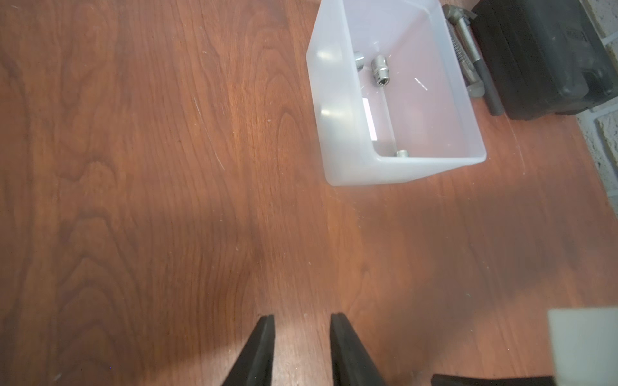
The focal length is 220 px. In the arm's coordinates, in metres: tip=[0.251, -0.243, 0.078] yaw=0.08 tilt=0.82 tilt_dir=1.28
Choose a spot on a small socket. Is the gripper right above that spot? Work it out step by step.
Small socket: pixel (378, 63)
Spot straight below the gripper: (271, 298)
Offset right in the picture ≈ 0.105 m
Offset up in the picture ≈ 0.215 m
Picture right, in the arm's axes = (cos(yaw), sin(yaw)) = (cos(0.08), sin(0.08)) = (0.997, 0.080)
Picture up, in the arm's axes = (-sin(yaw), cos(yaw)) = (-0.080, 0.997)
Move = offset right * picture right + offset up * picture up = 0.105 * (0.997, 0.080) + 0.215 * (-0.080, 0.997) = (0.087, 0.223) m
New position = tip + move = (0.251, -0.243) + (0.087, 0.223) = (0.338, -0.020) m
Distance to move = sqrt(0.087^2 + 0.223^2) = 0.239 m
Lined up (within 0.02 m)? 0.239 >= 0.02, so no
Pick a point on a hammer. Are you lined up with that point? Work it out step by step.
Hammer: pixel (458, 15)
Spot straight below the gripper: (271, 298)
Offset right in the picture ≈ 0.266 m
Offset up in the picture ≈ 0.356 m
Picture right, in the arm's axes = (cos(yaw), sin(yaw)) = (cos(0.08), sin(0.08)) = (0.997, 0.080)
Picture up, in the arm's axes = (-sin(yaw), cos(yaw)) = (-0.080, 0.997)
Move = offset right * picture right + offset up * picture up = 0.266 * (0.997, 0.080) + 0.356 * (-0.080, 0.997) = (0.237, 0.376) m
New position = tip + move = (0.251, -0.243) + (0.237, 0.376) = (0.488, 0.133) m
Distance to move = sqrt(0.237^2 + 0.376^2) = 0.444 m
Lined up (within 0.02 m)? 0.444 >= 0.02, so no
